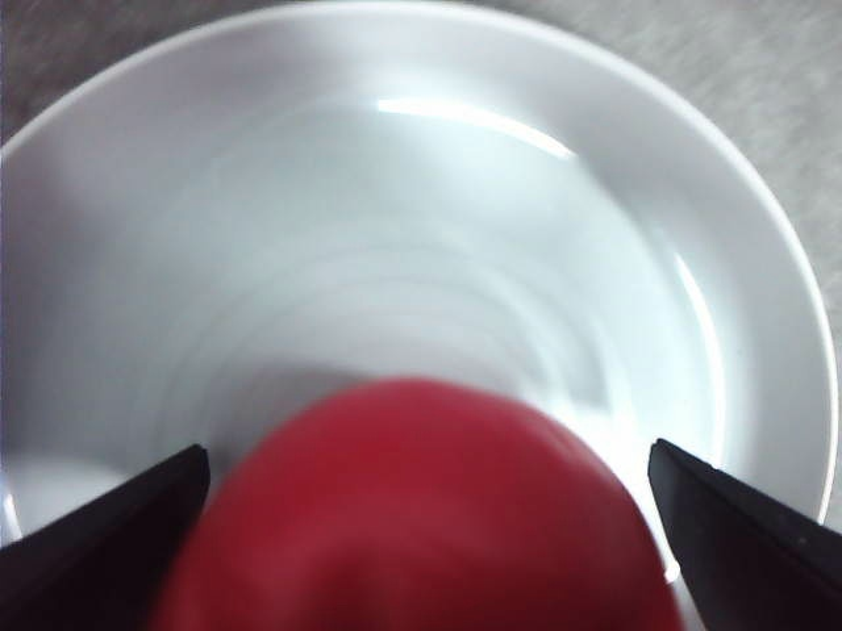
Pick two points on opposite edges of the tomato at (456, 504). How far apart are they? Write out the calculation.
Actual size ≈ 7.6 cm
Edge pixels: (208, 504), (636, 504)
Size in the image = 636 - 208 = 428 px
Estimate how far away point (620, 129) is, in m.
0.114
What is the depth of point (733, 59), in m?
0.126
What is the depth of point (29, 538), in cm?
8.6
